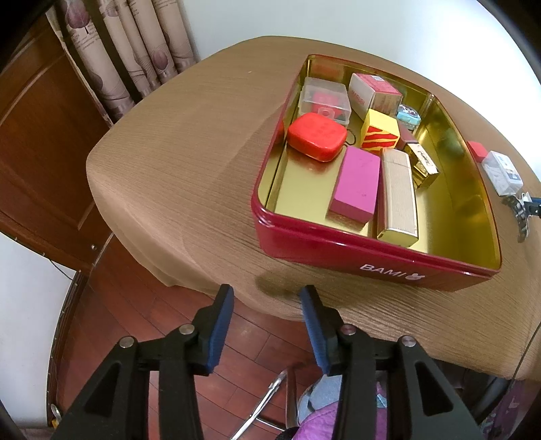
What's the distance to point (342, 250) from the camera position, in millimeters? Maybe 99 mm.
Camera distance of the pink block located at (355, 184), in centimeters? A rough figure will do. Roughly 14 cm.
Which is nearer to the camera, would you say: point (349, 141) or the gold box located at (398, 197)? The gold box located at (398, 197) is in front.
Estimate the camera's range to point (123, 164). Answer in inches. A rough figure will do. 8 in or so.
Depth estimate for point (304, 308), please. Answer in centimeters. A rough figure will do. The camera is 10 cm from point (304, 308).
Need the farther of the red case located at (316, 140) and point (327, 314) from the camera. The red case located at (316, 140), by depth.
